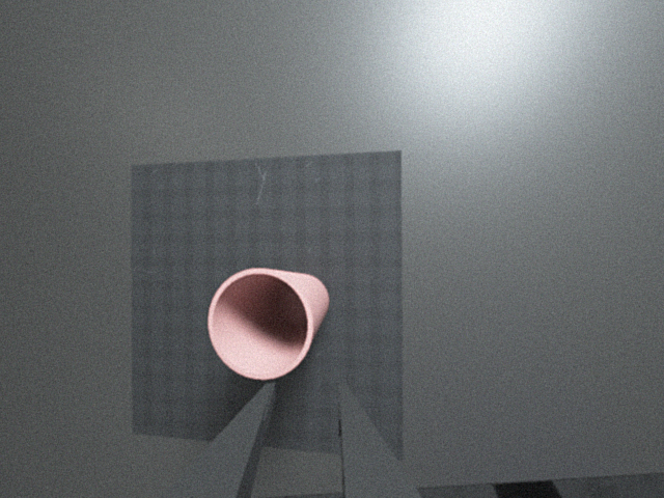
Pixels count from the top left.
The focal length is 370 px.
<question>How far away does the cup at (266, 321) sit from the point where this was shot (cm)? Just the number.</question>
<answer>30.5</answer>
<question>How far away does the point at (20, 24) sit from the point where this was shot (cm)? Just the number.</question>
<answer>39.5</answer>
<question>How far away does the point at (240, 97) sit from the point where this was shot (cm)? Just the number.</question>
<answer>34.8</answer>
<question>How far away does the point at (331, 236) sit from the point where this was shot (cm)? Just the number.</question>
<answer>33.0</answer>
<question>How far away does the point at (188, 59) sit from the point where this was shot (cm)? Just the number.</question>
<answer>35.8</answer>
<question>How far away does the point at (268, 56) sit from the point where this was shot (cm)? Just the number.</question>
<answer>34.2</answer>
